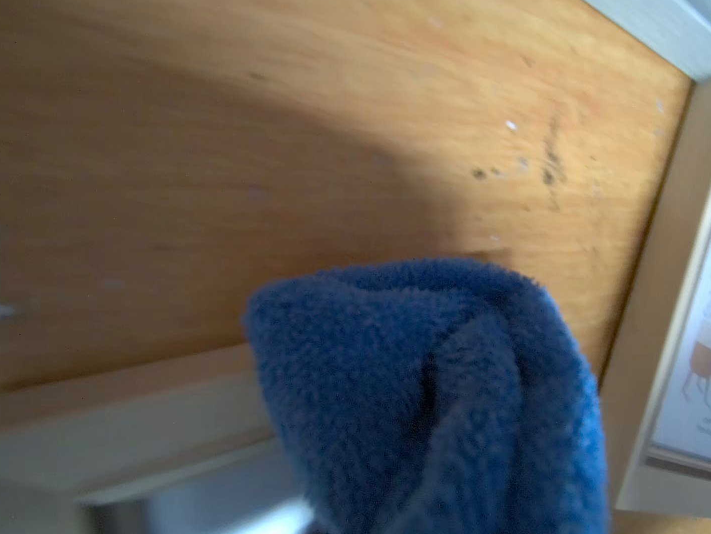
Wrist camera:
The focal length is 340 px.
Q1. 60 millimetres — is the surface at [403, 219] closer than that to the camera?
a) No b) Yes
A1. a

Q2. I'd like the distance from the camera to the surface at [126, 277].
a) 89 millimetres b) 47 millimetres
A2. a

Q3. What is the depth value of the surface at [210, 27]?
a) 88 millimetres b) 159 millimetres
A3. a

